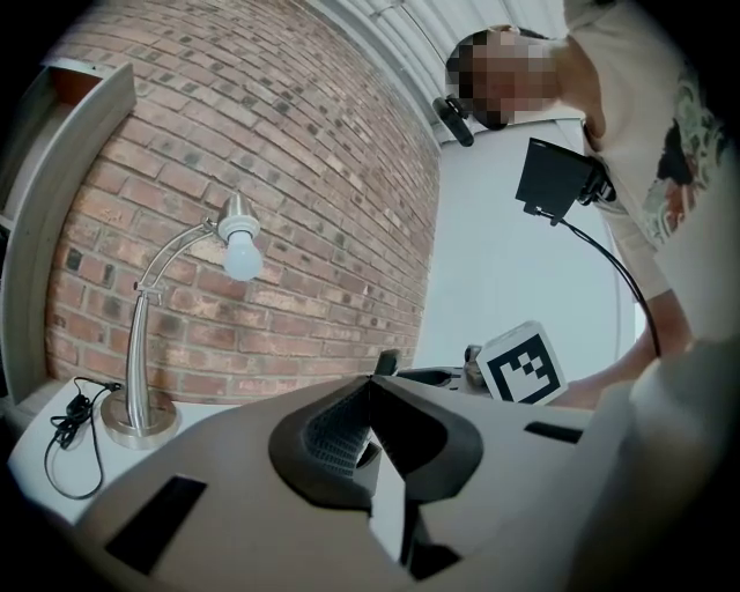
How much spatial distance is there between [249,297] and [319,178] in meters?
0.402

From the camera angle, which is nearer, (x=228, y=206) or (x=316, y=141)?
(x=228, y=206)

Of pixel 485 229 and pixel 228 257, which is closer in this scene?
pixel 228 257

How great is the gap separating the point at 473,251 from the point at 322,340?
0.963 meters

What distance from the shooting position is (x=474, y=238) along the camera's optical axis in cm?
95.4

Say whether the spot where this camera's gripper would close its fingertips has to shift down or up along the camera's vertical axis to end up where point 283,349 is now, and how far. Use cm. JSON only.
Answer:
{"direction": "down", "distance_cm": 9.5}

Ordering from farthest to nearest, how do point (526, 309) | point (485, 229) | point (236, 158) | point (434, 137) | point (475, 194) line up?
1. point (434, 137)
2. point (475, 194)
3. point (485, 229)
4. point (526, 309)
5. point (236, 158)

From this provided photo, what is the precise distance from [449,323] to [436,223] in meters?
0.697

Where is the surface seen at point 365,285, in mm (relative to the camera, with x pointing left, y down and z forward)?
(19, -39, 659)

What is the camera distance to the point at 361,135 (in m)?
0.573

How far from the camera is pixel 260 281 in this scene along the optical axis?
38.1cm

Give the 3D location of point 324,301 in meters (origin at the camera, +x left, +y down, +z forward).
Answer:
(0.143, 0.018, 0.524)

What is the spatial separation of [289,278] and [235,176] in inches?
11.39

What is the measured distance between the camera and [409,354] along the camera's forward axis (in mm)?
970

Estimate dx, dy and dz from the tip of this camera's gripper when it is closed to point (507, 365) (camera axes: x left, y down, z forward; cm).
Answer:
(-10.1, 0.4, 0.5)

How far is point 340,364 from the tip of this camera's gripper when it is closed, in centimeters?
53.0

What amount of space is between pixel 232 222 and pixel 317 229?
1.068 ft

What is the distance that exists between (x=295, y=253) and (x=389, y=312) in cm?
48.2

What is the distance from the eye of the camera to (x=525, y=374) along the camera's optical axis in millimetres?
106

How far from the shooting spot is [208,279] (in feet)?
0.965

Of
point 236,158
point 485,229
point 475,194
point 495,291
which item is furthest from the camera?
point 475,194

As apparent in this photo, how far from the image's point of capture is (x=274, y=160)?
14.24 inches

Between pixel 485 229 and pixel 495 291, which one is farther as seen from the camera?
pixel 485 229

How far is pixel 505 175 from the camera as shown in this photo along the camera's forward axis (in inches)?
34.45

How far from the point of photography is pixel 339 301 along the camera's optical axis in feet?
1.863

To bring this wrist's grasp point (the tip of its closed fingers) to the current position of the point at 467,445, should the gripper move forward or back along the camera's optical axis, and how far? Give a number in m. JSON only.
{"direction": "back", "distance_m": 0.069}

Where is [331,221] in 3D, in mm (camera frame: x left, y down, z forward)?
(125, -233, 520)
